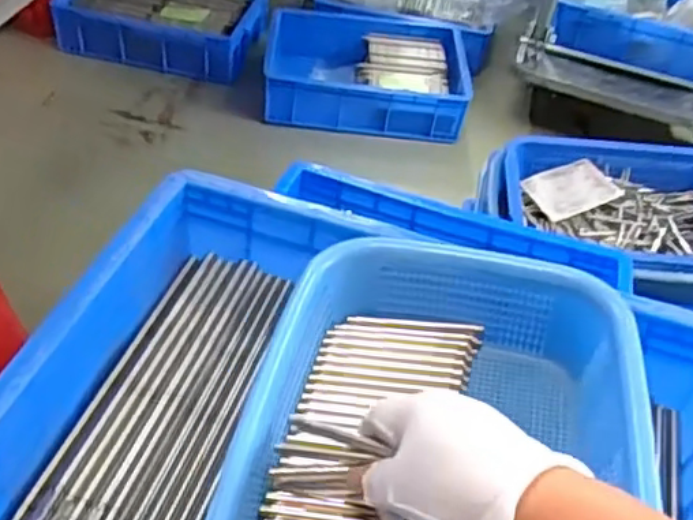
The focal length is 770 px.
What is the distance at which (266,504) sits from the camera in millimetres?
403

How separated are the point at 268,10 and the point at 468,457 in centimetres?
151.3

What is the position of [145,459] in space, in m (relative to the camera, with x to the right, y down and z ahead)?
(-0.119, 0.117, 0.453)

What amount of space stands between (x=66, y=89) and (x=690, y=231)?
110.7 centimetres

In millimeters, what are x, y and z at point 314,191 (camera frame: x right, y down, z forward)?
(-38, -80, 906)

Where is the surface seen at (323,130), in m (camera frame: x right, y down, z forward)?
(-0.044, -0.250, 1.491)

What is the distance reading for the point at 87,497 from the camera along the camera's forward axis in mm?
429

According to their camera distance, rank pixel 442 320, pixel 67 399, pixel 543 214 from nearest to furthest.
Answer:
pixel 67 399 → pixel 442 320 → pixel 543 214

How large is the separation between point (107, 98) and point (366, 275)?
1.086 meters

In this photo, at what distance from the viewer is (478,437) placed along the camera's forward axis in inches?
13.04

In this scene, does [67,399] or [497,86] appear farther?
[497,86]

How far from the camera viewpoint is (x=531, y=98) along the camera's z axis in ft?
5.119

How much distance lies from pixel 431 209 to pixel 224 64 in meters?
0.828

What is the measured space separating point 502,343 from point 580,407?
0.068m

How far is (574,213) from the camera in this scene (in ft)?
3.328

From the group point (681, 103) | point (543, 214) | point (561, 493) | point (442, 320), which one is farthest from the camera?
point (681, 103)

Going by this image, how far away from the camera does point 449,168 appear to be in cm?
153.4

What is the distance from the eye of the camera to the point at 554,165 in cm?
108.2

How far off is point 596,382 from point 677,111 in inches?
43.59

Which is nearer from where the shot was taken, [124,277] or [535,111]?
[124,277]

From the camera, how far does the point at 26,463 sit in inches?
17.04

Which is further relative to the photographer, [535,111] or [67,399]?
[535,111]

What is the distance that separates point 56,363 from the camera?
0.438m
